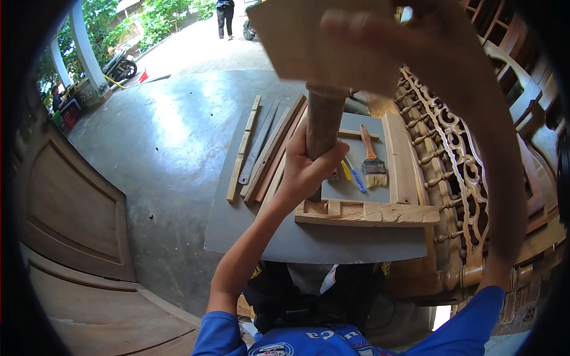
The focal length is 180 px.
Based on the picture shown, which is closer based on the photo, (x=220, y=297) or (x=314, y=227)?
(x=220, y=297)

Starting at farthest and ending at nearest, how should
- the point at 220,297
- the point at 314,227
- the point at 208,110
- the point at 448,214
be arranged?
the point at 208,110 → the point at 448,214 → the point at 314,227 → the point at 220,297

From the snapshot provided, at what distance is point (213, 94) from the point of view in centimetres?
133.4

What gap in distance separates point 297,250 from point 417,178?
1.891ft

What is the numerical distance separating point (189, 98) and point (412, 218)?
1.791 metres

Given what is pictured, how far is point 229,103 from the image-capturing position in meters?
1.248

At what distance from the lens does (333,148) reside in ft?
0.599

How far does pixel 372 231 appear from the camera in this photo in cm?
32.9

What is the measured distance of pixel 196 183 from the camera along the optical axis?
90.1 centimetres

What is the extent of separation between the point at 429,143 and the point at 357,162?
57.0 centimetres

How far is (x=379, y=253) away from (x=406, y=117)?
79.8 centimetres

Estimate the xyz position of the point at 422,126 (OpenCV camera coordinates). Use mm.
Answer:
(650, -277, 720)

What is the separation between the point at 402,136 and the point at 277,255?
413 mm

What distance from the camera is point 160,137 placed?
105.9 centimetres

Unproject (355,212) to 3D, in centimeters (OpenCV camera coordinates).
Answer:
(11.2, 5.5, 31.4)

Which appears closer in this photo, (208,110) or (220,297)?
(220,297)

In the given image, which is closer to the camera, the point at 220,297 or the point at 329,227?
the point at 220,297

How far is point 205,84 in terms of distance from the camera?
1.510m

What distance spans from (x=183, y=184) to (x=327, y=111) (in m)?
0.988

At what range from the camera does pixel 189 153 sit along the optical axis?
1007mm

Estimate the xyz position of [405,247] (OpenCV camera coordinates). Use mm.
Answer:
(233, 136, 307)

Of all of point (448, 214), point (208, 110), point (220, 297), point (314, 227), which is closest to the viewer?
point (220, 297)

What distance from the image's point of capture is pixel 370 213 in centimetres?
30.6
